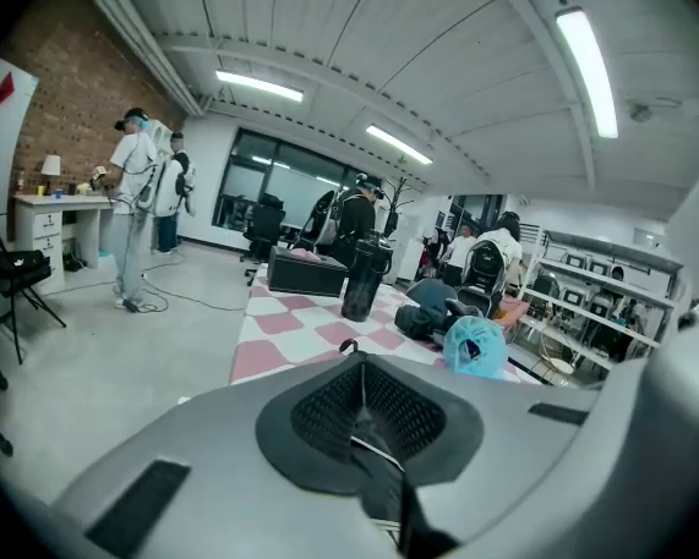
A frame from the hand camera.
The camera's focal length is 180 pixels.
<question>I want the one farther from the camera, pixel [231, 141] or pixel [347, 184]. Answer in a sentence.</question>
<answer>Of pixel [231, 141] and pixel [347, 184], the one with the larger depth is pixel [347, 184].</answer>
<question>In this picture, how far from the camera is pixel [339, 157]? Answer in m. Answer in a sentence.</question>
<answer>In this image, the depth of pixel [339, 157] is roughly 3.71 metres.</answer>
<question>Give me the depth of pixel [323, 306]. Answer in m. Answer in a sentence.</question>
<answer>The camera is separated from pixel [323, 306] by 0.47 metres.</answer>
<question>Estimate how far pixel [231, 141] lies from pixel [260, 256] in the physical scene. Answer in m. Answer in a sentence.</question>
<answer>The actual distance between pixel [260, 256] and pixel [231, 141] is close to 2.86 metres.</answer>
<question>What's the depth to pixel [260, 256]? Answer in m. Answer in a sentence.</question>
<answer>Pixel [260, 256] appears at a camera distance of 2.35 metres.</answer>
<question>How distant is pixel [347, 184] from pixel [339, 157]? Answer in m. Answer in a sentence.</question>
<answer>The vector from pixel [339, 157] to pixel [347, 184] has a length of 0.67 metres.</answer>
